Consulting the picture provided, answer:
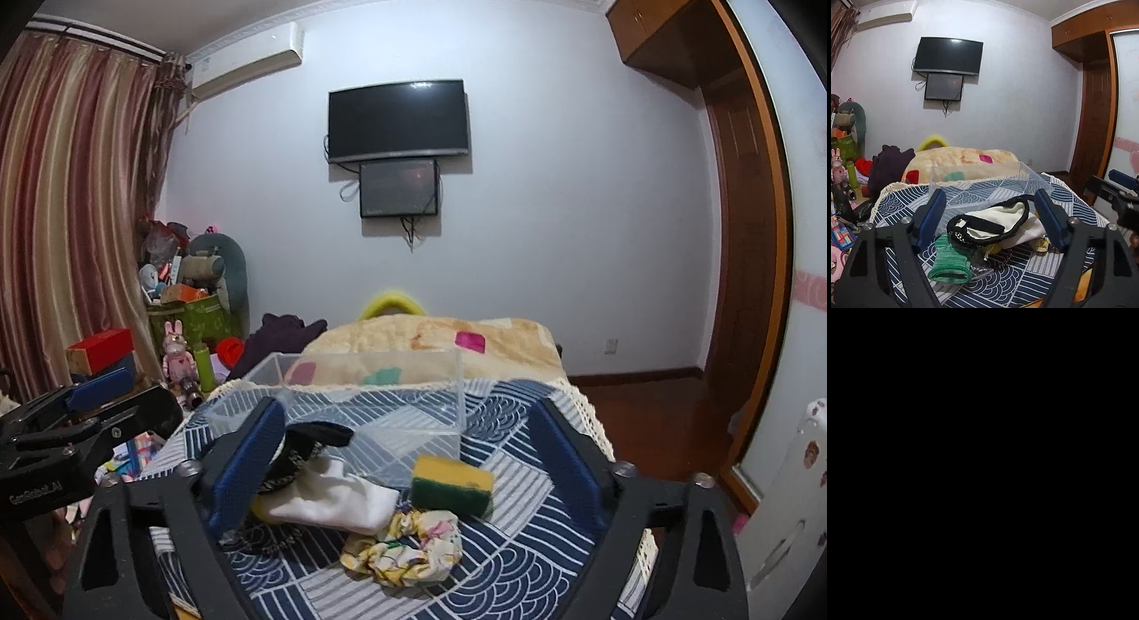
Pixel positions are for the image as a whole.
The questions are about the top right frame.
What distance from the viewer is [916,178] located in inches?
25.83

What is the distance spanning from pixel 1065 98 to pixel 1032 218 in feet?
7.525

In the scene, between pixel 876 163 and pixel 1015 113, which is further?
pixel 1015 113

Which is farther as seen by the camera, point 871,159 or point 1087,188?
point 871,159

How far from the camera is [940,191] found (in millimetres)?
108

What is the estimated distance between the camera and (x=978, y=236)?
0.567ft

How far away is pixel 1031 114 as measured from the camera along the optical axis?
1826 mm

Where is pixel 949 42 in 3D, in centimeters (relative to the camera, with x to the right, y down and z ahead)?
(-40.9, -123.6, 122.4)

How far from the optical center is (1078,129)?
2.038 m

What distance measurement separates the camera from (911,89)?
4.391ft

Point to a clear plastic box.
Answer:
(981, 187)

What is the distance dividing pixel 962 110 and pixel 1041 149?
125.0cm

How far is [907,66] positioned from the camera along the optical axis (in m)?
1.241

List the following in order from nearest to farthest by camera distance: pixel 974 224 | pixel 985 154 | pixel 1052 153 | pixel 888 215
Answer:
pixel 974 224 → pixel 888 215 → pixel 985 154 → pixel 1052 153

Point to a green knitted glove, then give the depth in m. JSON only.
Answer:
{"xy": [950, 263], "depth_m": 0.146}

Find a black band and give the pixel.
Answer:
[985, 225]

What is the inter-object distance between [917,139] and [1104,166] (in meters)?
1.992

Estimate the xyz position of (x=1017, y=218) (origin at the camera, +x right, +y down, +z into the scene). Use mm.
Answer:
(47, 94, 193)

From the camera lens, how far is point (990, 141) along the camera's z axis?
1.777 metres

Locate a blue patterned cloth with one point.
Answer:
[1026, 279]

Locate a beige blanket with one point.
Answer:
(963, 161)

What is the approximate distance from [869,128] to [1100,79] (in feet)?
10.615
